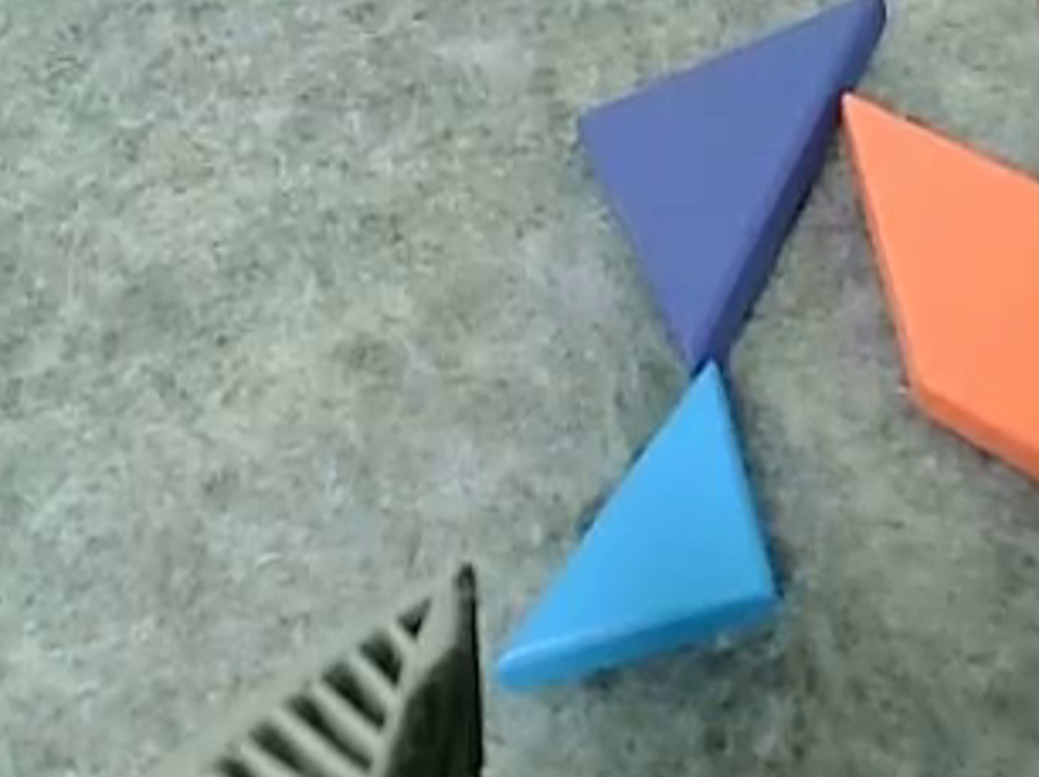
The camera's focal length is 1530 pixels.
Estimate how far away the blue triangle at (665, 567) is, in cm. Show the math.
Real size ≈ 2.2 cm
Opposite edges: (596, 517), (744, 625)
Apparent size = √((744 - 596)² + (625 - 517)²) = 183 px
Depth = focal length × real size / apparent size = 1530 × 2.2 / 183 = 18.4 cm
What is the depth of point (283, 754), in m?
0.101
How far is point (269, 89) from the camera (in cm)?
24.1
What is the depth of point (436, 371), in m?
0.209
